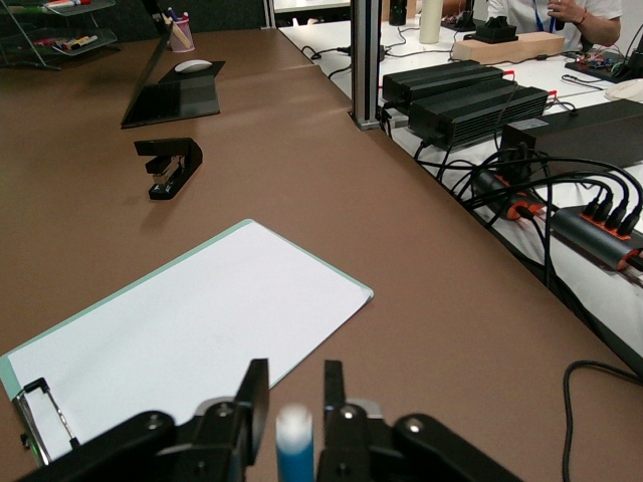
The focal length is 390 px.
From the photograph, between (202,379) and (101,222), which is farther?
(101,222)

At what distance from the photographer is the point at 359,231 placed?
50.2cm

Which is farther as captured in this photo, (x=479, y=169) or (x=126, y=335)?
(x=479, y=169)

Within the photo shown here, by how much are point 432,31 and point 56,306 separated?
1.327m

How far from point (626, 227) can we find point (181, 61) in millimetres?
1331

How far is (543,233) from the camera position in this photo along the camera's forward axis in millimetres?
485

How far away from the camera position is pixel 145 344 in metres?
0.374

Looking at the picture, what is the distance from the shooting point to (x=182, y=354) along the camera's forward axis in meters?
0.363

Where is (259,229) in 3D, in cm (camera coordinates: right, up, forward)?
(-8.5, 1.8, 51.6)

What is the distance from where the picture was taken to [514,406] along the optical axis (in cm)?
30.8

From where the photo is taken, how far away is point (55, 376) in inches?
13.80

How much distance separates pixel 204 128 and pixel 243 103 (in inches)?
6.02

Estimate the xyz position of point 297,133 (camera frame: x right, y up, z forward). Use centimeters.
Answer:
(-5.1, 21.7, 76.8)

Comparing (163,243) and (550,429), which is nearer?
(550,429)

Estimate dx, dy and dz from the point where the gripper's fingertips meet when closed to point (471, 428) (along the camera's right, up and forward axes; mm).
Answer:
(124, -83, 132)

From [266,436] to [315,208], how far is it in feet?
1.054

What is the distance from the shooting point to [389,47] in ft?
4.238

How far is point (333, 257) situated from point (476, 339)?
0.183 metres

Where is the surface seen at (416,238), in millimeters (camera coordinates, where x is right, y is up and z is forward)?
(115, 5, 484)

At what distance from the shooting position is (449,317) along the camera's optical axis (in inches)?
15.05

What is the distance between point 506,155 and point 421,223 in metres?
0.175

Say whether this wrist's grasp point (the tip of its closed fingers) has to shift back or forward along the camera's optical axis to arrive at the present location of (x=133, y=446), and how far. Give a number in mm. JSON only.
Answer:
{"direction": "back", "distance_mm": 63}

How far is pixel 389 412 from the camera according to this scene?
310 mm

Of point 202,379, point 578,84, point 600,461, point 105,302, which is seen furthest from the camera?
point 578,84

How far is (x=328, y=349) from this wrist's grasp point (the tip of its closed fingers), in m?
0.202

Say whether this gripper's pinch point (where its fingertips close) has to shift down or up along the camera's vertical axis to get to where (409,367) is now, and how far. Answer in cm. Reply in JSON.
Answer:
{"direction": "down", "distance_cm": 5.0}

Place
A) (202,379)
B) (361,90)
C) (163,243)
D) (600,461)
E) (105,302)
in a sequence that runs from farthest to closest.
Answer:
(361,90), (163,243), (105,302), (202,379), (600,461)
